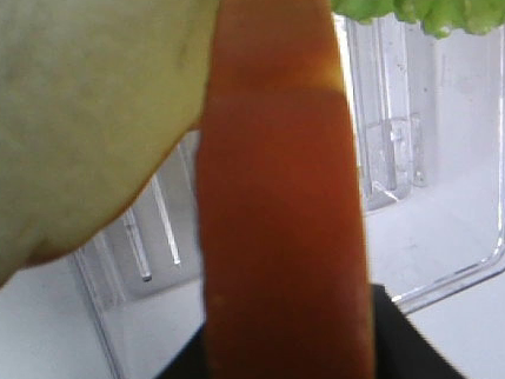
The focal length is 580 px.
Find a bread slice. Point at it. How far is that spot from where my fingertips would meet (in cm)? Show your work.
Where the fingertips would meet: at (299, 325), depth ≈ 12.1 cm
Bread slice: at (285, 211), depth ≈ 6.4 cm
Forward = object depth − fingertip depth = 6.4 − 12.1 = -5.7 cm
Right of the fingertips ≈ -0.2 cm
Down from the fingertips ≈ -2.7 cm
Straight-line distance = √(forward² + right² + down²) = √((-5.7)² + (-0.2)² + (-2.7)²) = 6.3 cm
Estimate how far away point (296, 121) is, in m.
0.068
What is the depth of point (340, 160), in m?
0.066
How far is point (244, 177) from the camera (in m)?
0.064
